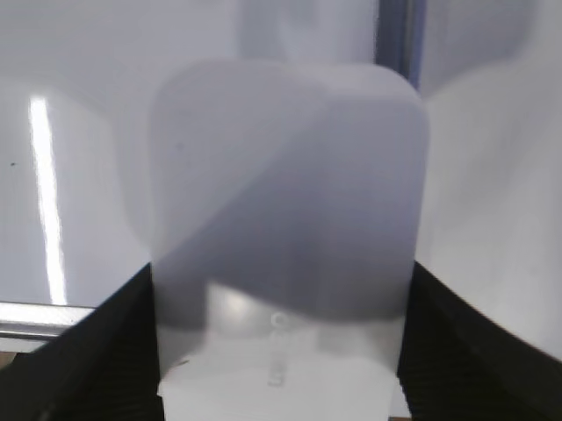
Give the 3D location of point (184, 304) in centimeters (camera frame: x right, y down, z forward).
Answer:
(-2.3, 2.6, 10.2)

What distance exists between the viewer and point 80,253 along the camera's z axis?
21.0 cm

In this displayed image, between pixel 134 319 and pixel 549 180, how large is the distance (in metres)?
0.181

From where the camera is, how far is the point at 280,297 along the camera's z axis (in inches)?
3.97

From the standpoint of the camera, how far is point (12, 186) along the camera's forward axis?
205 millimetres

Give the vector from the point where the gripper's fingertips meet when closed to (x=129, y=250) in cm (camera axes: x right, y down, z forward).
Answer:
(-7.3, 0.1, 8.7)

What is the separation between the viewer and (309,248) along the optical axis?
98mm

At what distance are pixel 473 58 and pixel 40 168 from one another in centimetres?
19.8

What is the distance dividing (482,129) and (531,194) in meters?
0.037

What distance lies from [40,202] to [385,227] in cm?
17.5

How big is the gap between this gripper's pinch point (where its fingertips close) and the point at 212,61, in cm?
10.9

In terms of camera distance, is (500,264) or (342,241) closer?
(342,241)

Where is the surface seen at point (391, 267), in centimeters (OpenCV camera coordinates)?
(2.5, 1.7, 10.1)

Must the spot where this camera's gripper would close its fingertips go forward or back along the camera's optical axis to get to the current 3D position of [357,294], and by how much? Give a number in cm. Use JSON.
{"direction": "back", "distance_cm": 2.0}

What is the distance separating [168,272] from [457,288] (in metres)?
0.155

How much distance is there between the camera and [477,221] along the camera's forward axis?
0.649 ft

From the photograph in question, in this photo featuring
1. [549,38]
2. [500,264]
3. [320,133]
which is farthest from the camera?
[500,264]

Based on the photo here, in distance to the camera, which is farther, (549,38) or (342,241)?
(549,38)

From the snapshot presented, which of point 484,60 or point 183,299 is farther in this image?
point 484,60

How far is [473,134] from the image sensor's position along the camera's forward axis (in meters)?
0.188

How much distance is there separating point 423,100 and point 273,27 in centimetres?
7.1

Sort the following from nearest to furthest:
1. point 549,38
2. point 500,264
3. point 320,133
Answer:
1. point 320,133
2. point 549,38
3. point 500,264

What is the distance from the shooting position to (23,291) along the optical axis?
215 millimetres

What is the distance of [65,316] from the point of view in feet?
0.703

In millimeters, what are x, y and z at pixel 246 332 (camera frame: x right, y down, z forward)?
(-9, 33, 103)

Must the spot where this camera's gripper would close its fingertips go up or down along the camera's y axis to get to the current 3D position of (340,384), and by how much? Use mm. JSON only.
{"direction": "down", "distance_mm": 22}

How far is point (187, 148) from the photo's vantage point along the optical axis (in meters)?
0.092
